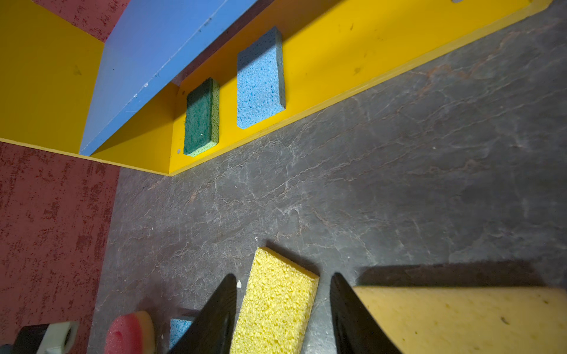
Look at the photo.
Two claims: the smooth pale yellow foam block @ (x=432, y=320) is to the left of the yellow sponge @ (x=282, y=285), or the smooth pale yellow foam block @ (x=432, y=320) is to the right of the yellow sponge @ (x=282, y=285), from the camera's view. Which direction appears in the false claim: right or left? -> left
To push the yellow sponge @ (x=282, y=285) toward the smooth pale yellow foam block @ (x=432, y=320), should I put my hand on the left or right side of the yellow sponge @ (x=282, y=285), as seen from the camera? -> left
If the yellow sponge @ (x=282, y=285) gets picked up only if it is not closer to the camera than the green sponge @ (x=201, y=121), does the yellow sponge @ (x=282, y=285) get picked up? -> no
